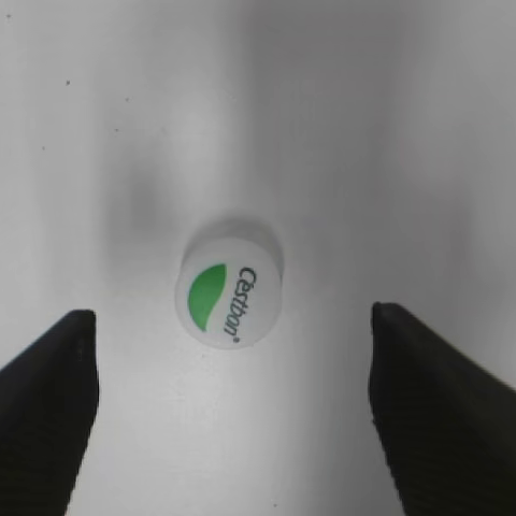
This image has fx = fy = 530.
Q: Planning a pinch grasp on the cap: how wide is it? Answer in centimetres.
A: 3.0 cm
